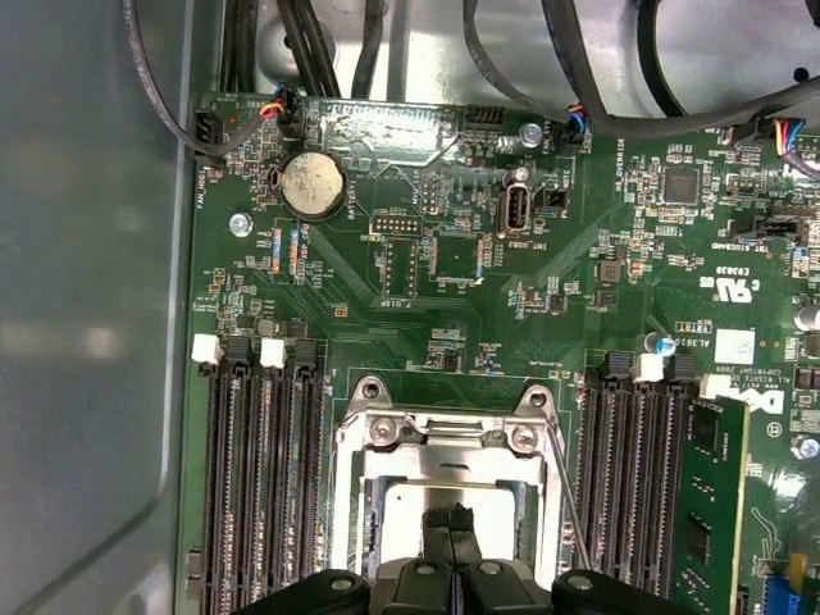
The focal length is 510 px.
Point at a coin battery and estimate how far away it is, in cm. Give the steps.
Location: (313, 182)
Opposite edges: (292, 157), (334, 213)
Size in the image = √((334 - 292)² + (213 - 157)²) = 70 px
Actual size ≈ 2.2 cm
Distance from the camera = focal length × actual size / size in the image = 510 × 2.2 / 70 = 16.0 cm
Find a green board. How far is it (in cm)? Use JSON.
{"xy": [422, 282], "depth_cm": 16.9}
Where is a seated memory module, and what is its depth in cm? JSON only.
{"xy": [719, 501], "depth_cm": 14.6}
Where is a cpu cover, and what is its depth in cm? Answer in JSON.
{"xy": [434, 442], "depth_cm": 16.4}
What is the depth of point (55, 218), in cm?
10.8
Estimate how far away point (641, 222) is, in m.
0.170
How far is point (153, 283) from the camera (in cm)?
15.1
